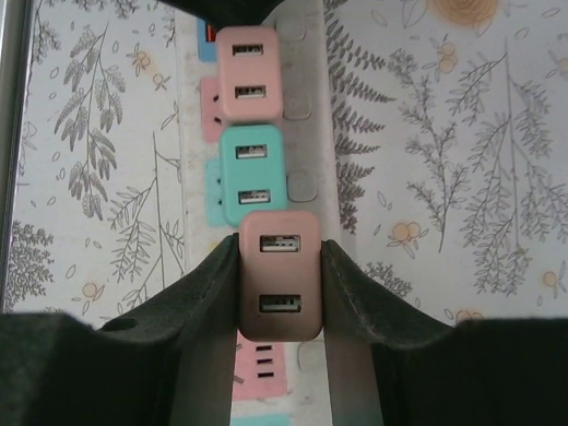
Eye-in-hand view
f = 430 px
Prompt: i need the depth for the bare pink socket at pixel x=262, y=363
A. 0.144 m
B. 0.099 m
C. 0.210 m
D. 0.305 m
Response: C. 0.210 m

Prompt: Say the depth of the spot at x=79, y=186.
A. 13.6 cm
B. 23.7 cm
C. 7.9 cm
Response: B. 23.7 cm

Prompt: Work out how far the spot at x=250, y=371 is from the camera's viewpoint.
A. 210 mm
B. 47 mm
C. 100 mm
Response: A. 210 mm

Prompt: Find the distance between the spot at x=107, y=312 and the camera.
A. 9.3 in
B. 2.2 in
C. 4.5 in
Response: A. 9.3 in

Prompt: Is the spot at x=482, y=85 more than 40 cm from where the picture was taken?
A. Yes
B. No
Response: B. No

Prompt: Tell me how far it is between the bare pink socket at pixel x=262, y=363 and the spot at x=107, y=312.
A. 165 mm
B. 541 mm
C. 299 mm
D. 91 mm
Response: D. 91 mm

